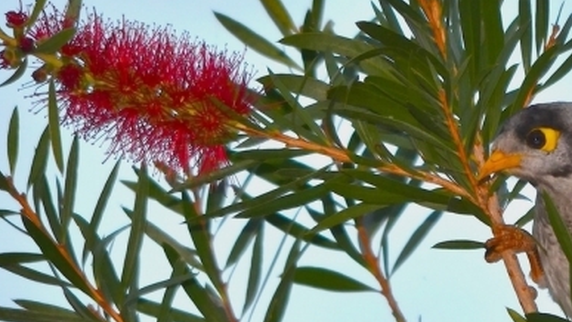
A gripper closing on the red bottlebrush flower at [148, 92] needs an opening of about 4.2 cm.
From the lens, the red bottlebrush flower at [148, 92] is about 51.3 cm away.
